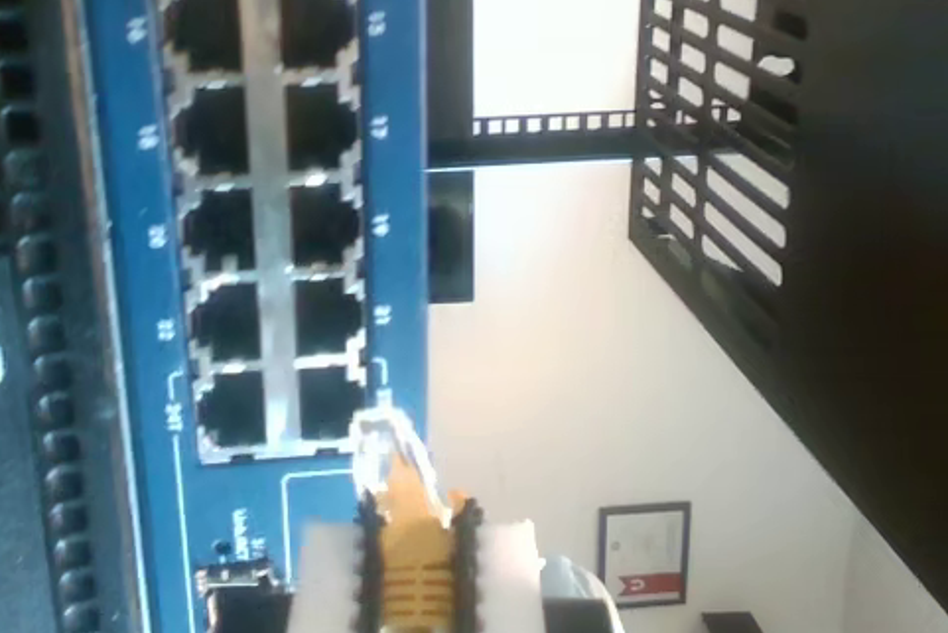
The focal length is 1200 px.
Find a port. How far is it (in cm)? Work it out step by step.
Location: (322, 125)
Opposite edges: (321, 85), (321, 168)
Size in the image = 168 - 85 = 83 px
Real size ≈ 1.1 cm
Depth = focal length × real size / size in the image = 1200 × 1.1 / 83 = 15.9 cm
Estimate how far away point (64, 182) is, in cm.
15.2
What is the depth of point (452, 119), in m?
0.919
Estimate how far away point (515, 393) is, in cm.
420.5
